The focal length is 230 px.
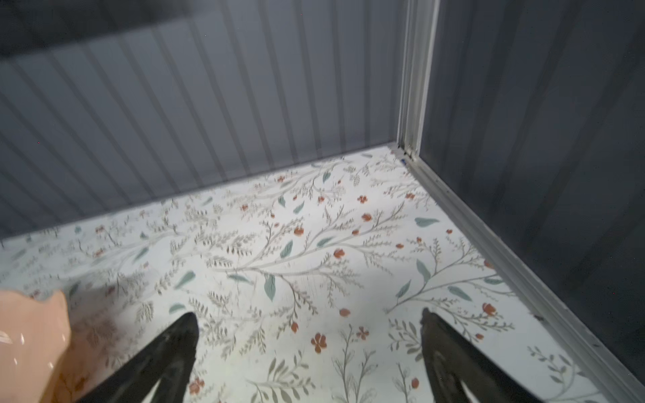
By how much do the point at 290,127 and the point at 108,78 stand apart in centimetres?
31.7

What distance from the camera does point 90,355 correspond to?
0.872 ft

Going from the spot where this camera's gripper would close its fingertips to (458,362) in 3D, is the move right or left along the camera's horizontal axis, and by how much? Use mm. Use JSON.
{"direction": "right", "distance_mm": 48}

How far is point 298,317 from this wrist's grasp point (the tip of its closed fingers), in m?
0.180

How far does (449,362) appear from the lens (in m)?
0.076

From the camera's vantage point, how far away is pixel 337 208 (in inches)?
14.68

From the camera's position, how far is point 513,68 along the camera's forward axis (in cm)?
25.9

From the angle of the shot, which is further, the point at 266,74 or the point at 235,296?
the point at 266,74

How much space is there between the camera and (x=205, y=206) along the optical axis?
1.449 feet

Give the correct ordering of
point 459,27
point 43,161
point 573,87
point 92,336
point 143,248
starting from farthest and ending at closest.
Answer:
1. point 43,161
2. point 143,248
3. point 459,27
4. point 92,336
5. point 573,87

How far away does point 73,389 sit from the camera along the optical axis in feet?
0.794

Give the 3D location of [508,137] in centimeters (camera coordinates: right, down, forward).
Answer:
(24.7, -6.9, 28.1)

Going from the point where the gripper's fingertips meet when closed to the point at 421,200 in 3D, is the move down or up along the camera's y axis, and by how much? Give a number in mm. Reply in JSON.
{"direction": "up", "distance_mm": 44}

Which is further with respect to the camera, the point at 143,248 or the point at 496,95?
the point at 143,248

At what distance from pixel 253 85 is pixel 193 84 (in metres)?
0.104

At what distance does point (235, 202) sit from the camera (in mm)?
432

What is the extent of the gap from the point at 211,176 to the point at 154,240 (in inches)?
6.89

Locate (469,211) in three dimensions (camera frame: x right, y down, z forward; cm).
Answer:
(26.7, 2.3, 38.0)

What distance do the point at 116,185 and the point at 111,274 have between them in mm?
230

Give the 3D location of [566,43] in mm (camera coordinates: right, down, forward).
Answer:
(233, -130, 205)

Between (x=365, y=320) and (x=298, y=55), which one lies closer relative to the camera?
(x=365, y=320)

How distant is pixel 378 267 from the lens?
0.928 feet

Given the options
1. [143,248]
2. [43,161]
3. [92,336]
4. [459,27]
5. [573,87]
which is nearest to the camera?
[573,87]

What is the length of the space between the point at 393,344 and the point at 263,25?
0.452 meters

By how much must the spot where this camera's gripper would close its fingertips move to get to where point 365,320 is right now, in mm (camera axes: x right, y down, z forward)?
(59, 74, 146)

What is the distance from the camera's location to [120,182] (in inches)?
19.48

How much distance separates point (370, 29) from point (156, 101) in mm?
402
